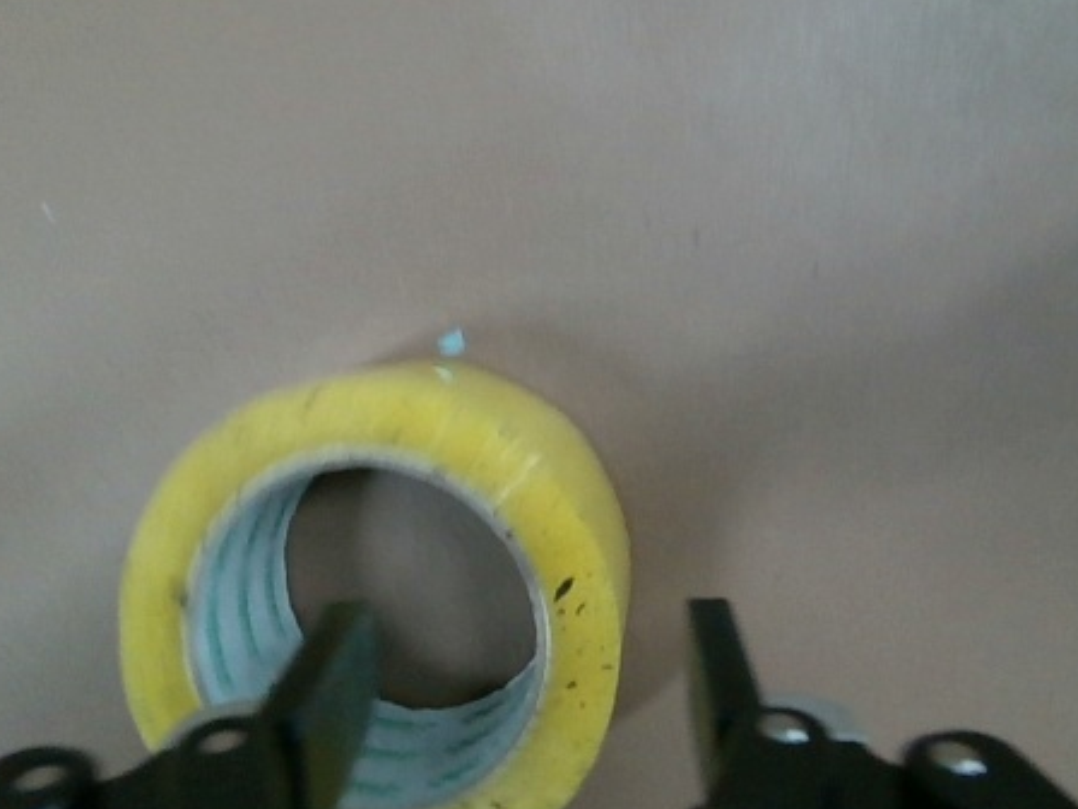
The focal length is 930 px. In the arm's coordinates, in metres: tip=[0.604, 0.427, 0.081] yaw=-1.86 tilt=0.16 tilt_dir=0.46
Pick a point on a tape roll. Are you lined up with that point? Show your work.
Tape roll: at (458, 783)
Where the gripper would land: (542, 608)
Error right in the image ~ -0.019 m
Error up in the image ~ -0.039 m
Image right, in the arm's axes = (cos(yaw), sin(yaw)) = (cos(-1.86), sin(-1.86)) = (-0.285, -0.958)
Image up, in the arm's axes = (-sin(yaw), cos(yaw)) = (0.958, -0.285)
Move = error right * image right + error up * image up = -0.019 * (-0.285, -0.958) + (-0.039) * (0.958, -0.285) = (-0.032, 0.029) m
Goal = tip + move = (0.604, 0.427) + (-0.032, 0.029) = (0.572, 0.456) m
Length of the move = sqrt((-0.032)**2 + 0.029**2) = 0.043 m
Lined up (within 0.02 m)? 0.043 >= 0.02, so no
